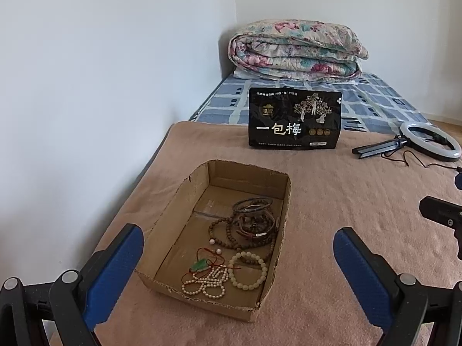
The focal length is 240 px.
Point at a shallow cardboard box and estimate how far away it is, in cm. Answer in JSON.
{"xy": [276, 257], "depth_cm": 27.7}
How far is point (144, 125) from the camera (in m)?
0.541
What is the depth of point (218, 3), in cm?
102.5
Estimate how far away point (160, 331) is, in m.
0.242
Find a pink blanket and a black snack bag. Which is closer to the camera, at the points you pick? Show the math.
Pink blanket: pixel (313, 195), depth ~ 45.0 cm
Black snack bag: pixel (294, 120), depth ~ 56.1 cm
Comparison: 45.0 < 56.1
Closer: pink blanket
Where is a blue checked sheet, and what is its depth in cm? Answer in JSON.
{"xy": [383, 102], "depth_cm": 93.8}
